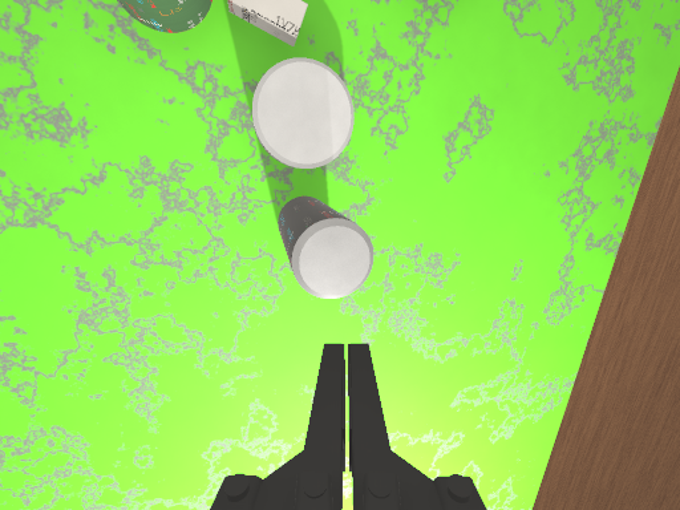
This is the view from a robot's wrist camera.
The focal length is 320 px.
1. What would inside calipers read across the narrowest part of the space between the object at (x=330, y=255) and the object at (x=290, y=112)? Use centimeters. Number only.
2.6
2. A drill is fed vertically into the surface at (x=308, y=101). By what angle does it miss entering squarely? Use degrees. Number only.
0
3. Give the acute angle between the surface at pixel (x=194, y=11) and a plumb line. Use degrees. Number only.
0
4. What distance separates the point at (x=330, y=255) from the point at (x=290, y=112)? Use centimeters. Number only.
13.6
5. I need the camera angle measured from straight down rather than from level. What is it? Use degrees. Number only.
22
